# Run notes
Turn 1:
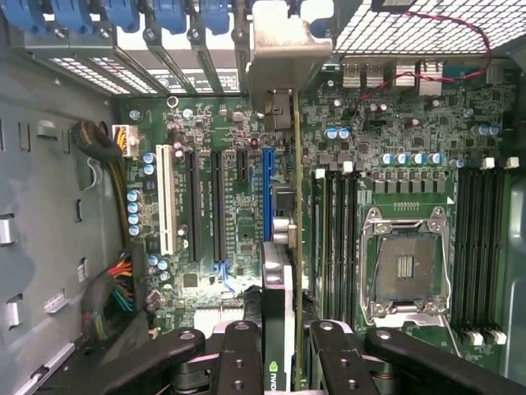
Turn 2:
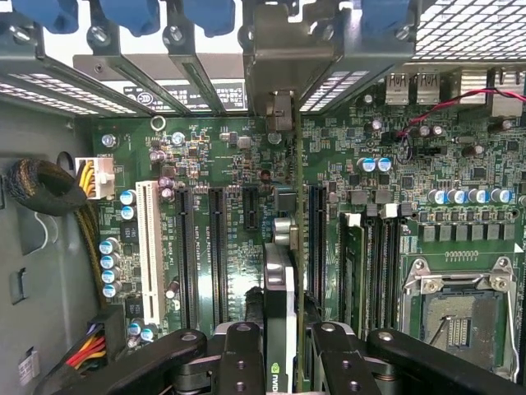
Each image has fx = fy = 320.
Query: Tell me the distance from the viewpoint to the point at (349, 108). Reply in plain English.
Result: The distance between the camera and the point at (349, 108) comes out to 195 millimeters.
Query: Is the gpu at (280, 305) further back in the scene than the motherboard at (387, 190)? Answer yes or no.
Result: No
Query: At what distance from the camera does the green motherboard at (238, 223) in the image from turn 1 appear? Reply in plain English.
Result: Measured from the camera, the green motherboard at (238, 223) in the image from turn 1 is 267 millimeters away.
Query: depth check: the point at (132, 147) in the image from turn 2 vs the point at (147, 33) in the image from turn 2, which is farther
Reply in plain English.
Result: Looking at the point at (132, 147) in the image from turn 2 and the point at (147, 33) in the image from turn 2, the one further back is the point at (132, 147) in the image from turn 2.
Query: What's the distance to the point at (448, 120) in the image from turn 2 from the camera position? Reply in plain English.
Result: The image puts the point at (448, 120) in the image from turn 2 at a depth of 197 millimeters.
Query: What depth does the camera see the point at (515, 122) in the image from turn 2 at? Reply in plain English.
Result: The distance from the camera to the point at (515, 122) in the image from turn 2 is 200 millimeters.
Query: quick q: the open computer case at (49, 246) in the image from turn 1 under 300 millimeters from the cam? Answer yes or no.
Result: Yes
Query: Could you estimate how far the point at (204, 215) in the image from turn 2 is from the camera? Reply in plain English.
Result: The camera is separated from the point at (204, 215) in the image from turn 2 by 200 millimeters.
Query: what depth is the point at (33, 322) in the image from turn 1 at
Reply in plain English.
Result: Judging by eye, the point at (33, 322) in the image from turn 1 is 160 millimeters from the camera.
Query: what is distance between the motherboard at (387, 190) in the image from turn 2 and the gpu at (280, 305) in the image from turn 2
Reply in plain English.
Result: Measured point to point, the motherboard at (387, 190) in the image from turn 2 and the gpu at (280, 305) in the image from turn 2 are 113 millimeters apart.
